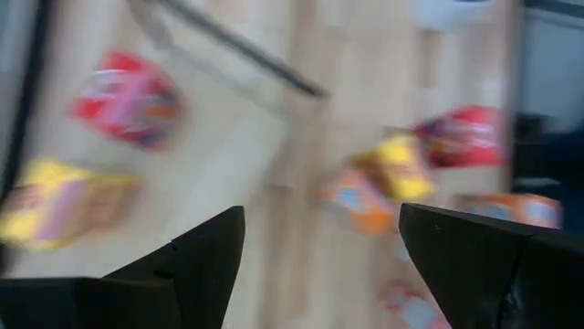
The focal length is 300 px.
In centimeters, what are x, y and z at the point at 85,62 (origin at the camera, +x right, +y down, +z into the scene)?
(-29.4, -14.7, 41.0)

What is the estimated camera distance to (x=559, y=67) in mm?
541

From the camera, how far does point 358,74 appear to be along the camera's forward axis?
478 mm

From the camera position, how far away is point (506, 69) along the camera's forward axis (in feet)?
1.723

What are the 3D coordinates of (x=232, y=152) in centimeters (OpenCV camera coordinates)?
(-8.3, -2.0, 39.1)

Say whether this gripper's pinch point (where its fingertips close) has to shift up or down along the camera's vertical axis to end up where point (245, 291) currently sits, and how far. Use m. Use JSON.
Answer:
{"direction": "down", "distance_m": 0.159}

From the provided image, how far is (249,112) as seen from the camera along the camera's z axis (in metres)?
0.399

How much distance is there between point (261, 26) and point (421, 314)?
18.12 inches

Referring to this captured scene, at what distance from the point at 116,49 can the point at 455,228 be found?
0.489m

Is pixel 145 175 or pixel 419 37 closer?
pixel 145 175

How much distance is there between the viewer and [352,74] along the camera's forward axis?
0.477 metres

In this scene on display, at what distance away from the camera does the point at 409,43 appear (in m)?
0.499

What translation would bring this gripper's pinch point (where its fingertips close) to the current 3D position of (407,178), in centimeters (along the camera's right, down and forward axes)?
(12.0, -0.6, 23.1)

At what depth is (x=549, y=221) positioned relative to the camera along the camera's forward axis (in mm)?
356

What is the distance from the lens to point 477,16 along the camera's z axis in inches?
20.73

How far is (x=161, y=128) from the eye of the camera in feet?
1.218

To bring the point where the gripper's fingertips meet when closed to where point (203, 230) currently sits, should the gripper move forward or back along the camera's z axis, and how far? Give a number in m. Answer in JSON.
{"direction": "back", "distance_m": 0.025}

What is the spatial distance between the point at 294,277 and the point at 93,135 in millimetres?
348

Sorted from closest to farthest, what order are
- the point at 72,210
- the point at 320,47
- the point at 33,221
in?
the point at 33,221 → the point at 72,210 → the point at 320,47

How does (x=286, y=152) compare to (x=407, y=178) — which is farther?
(x=286, y=152)

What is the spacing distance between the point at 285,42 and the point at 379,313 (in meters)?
0.445

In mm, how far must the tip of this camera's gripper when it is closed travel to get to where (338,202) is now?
226

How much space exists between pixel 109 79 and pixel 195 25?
23.7cm

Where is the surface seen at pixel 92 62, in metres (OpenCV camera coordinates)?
(-0.285, -0.148, 0.412)

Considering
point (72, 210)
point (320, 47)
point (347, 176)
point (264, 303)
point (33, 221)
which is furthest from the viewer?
point (320, 47)

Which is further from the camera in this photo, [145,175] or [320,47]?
[320,47]

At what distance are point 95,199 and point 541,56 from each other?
0.739m
